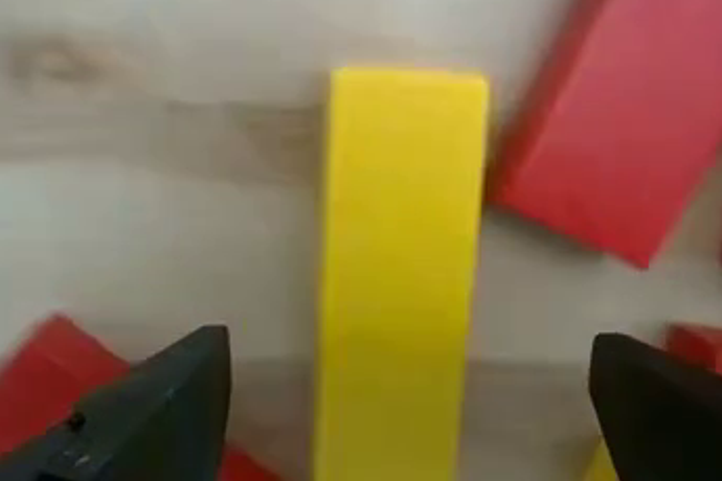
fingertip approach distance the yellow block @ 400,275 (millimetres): 6
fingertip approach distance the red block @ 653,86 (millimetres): 12
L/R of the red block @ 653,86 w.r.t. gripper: right
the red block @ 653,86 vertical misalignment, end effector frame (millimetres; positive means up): 43
